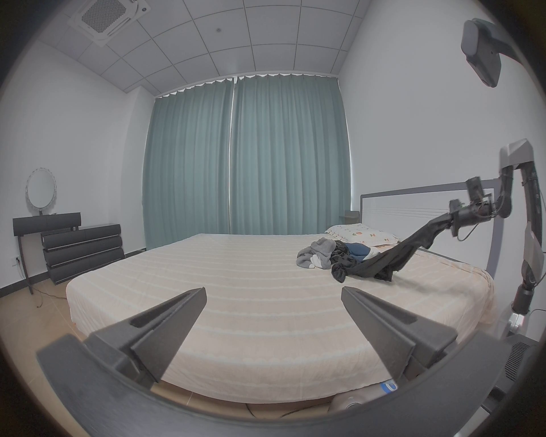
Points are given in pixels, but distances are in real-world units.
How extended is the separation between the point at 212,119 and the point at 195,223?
158.0 centimetres

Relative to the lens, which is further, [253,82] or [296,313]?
[253,82]

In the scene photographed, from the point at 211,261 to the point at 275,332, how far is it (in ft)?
2.001

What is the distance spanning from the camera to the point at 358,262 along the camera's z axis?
2.029ft

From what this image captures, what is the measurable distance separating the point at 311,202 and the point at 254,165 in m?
0.924

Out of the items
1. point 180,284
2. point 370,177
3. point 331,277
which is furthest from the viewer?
point 370,177

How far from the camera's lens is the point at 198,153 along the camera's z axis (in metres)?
1.926

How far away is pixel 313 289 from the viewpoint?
519 mm

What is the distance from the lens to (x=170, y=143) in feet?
6.318

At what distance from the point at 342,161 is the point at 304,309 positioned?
6.665 feet

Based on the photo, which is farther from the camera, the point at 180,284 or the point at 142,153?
the point at 142,153

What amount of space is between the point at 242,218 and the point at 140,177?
1.955 meters

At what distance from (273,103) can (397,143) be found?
1737 millimetres

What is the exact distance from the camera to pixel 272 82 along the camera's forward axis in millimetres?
1801

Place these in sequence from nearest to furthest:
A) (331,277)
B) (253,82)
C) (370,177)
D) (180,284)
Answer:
(180,284), (331,277), (370,177), (253,82)

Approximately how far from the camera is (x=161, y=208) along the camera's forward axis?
2.021 m

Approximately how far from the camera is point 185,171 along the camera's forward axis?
1955 mm

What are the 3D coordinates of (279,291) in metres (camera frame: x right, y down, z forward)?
(0.028, 0.274, 0.514)

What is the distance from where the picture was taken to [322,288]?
518 millimetres

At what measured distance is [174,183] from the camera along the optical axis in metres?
1.977

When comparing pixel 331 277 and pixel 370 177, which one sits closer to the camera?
pixel 331 277

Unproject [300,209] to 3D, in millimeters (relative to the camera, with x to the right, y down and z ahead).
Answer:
(381, -114, 1944)

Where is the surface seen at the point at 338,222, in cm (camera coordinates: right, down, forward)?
(94.8, 6.0, 197.5)
